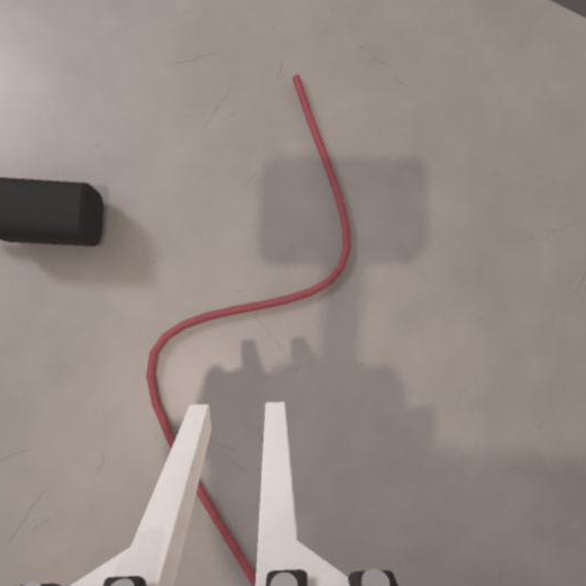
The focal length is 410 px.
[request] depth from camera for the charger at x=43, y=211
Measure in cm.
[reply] approximately 17.7 cm
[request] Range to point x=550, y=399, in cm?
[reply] approximately 21.9 cm
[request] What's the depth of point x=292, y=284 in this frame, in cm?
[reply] approximately 21.0 cm
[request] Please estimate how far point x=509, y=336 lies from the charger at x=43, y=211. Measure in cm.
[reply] approximately 23.5 cm
